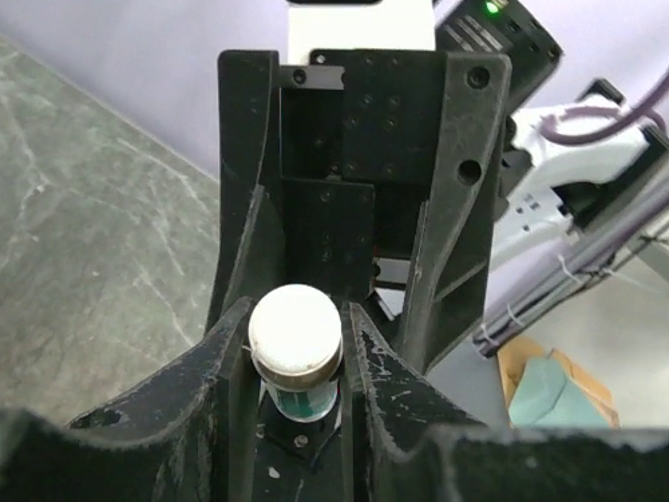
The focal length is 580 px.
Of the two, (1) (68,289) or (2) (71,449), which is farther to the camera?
(1) (68,289)

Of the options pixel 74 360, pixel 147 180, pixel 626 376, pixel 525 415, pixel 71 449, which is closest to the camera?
pixel 71 449

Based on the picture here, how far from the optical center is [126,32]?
775mm

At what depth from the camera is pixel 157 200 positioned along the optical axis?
71.5 cm

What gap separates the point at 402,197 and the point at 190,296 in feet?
1.540

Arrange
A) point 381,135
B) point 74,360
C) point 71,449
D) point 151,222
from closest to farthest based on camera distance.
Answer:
point 71,449, point 381,135, point 74,360, point 151,222

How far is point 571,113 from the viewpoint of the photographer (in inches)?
17.91

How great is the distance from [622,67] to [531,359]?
449 mm

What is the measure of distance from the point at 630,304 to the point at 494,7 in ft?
3.029

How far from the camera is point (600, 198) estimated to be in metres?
0.522

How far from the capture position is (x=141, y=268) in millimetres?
628

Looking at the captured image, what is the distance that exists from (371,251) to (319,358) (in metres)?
0.117

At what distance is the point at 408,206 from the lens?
8.58 inches

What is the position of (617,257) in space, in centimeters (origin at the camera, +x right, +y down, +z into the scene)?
(39.1, 0.9, 80.1)

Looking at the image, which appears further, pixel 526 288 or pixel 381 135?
pixel 526 288

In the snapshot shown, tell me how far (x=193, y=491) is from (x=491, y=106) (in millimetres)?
159

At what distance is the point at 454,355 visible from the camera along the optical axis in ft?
2.798

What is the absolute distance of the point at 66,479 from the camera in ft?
0.142

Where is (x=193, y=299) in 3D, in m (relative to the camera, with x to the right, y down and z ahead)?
(-0.157, 0.053, 0.640)

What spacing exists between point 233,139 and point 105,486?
0.567ft

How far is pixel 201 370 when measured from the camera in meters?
0.096

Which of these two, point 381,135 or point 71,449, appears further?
point 381,135

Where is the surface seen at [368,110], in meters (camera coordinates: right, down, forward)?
(0.012, -0.051, 0.211)
